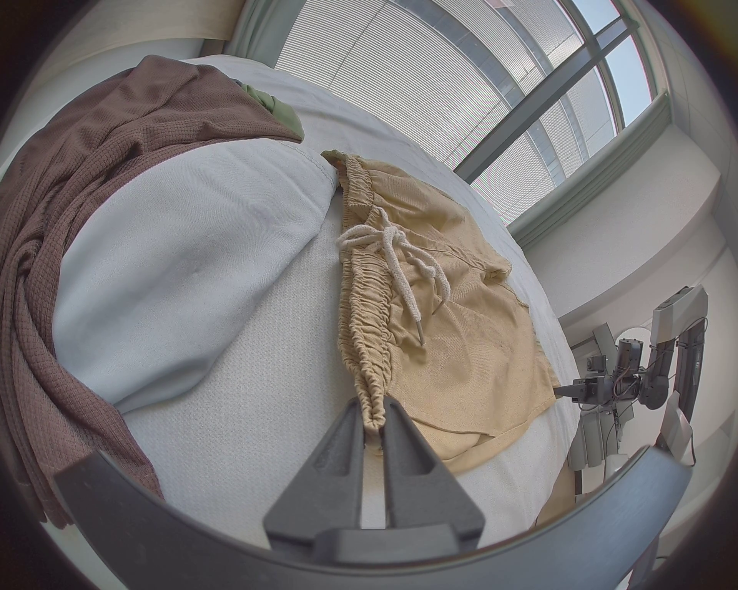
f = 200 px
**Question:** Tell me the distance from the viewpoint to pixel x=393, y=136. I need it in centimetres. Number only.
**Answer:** 59.2

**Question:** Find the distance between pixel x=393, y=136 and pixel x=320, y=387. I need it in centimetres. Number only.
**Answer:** 79.7

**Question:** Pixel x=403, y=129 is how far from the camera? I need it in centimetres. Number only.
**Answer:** 95.9

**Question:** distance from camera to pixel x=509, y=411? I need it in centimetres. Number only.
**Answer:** 17.6

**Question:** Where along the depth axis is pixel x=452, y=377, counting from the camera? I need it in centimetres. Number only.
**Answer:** 15.4

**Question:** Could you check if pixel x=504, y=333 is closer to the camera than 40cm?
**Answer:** Yep.

